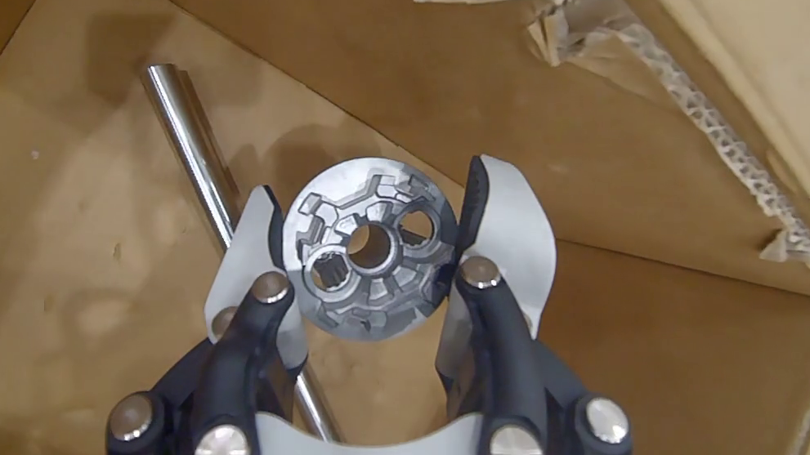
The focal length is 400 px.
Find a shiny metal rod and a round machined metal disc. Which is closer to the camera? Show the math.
Shiny metal rod: at (172, 92), depth ≈ 16.7 cm
Round machined metal disc: at (393, 278), depth ≈ 11.1 cm
Comparison: 11.1 < 16.7
Answer: round machined metal disc
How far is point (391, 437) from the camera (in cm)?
22.8
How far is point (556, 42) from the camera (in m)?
0.081
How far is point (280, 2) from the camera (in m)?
0.125
